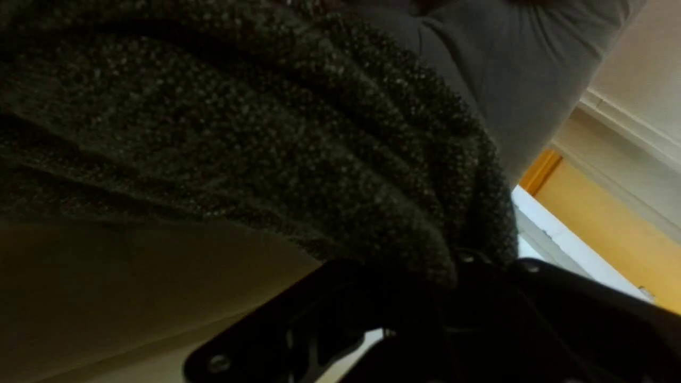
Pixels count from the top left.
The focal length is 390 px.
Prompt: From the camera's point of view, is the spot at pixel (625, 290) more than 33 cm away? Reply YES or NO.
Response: YES.

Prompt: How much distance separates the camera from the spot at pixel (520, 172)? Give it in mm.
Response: Depth: 460 mm.

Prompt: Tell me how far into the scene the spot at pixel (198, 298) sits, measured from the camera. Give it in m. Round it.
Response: The spot at pixel (198, 298) sits about 0.30 m away.

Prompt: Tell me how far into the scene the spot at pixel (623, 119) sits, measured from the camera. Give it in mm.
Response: It's 1305 mm away.

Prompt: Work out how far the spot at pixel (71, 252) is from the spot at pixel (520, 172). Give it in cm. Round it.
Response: Around 44 cm, point to point.

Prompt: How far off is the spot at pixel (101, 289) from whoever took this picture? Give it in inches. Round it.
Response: 11 in, roughly.

